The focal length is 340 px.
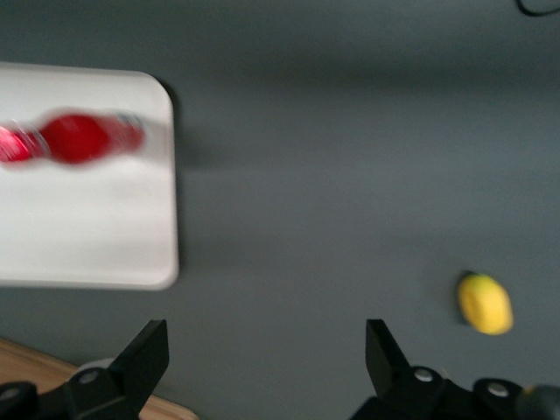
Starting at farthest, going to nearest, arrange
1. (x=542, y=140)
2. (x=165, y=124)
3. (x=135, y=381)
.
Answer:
(x=542, y=140) > (x=165, y=124) > (x=135, y=381)

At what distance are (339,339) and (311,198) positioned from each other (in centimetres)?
21.4

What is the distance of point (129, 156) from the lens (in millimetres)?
396

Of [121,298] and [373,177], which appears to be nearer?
[373,177]

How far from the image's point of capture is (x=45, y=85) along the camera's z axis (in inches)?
14.66

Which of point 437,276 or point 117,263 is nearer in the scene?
point 117,263

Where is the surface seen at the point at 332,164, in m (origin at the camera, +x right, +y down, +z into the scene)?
(0.059, -0.056, 0.413)

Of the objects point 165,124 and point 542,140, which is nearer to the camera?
point 165,124

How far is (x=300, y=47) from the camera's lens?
0.376 m

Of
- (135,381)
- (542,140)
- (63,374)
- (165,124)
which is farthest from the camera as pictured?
(63,374)

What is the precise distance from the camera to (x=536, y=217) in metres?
0.446

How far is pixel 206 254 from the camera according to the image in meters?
0.437

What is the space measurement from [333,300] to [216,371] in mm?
202

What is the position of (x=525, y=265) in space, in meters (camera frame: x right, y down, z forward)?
(0.337, 0.077, 0.466)

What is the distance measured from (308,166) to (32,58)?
12.90 inches

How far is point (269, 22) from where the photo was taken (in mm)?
367

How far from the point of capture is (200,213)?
42.2cm

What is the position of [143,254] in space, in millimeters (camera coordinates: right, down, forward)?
(-179, 56, 430)

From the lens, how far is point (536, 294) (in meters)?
0.481

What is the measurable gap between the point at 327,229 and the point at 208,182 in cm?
16.1

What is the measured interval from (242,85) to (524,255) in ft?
1.437

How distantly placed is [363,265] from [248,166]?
0.202 m

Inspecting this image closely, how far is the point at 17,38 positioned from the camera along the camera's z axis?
35.9 cm
